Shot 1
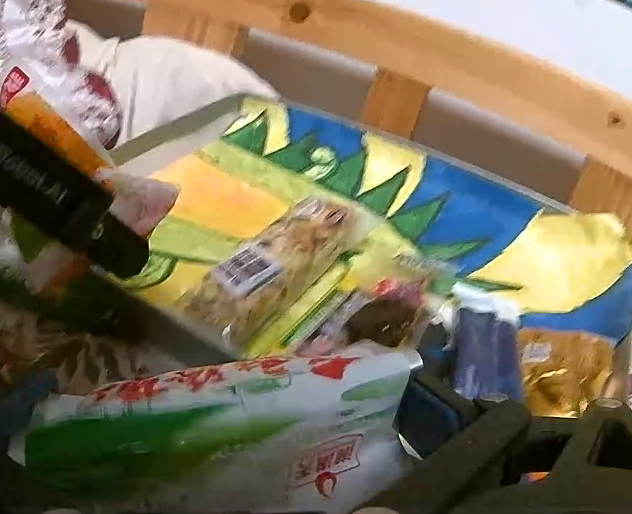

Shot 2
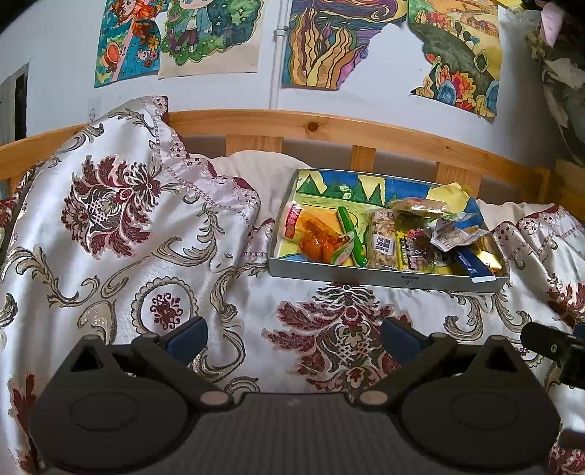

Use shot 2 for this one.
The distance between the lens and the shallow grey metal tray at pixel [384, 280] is 33 cm.
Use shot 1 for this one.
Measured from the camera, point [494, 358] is 25 cm away.
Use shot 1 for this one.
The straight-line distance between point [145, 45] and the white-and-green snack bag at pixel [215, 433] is 44 cm.
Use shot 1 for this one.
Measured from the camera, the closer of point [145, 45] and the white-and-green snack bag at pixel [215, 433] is the white-and-green snack bag at pixel [215, 433].
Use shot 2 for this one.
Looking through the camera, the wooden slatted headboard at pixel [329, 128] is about 48 cm away.
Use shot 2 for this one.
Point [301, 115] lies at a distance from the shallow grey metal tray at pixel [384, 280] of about 35 cm.
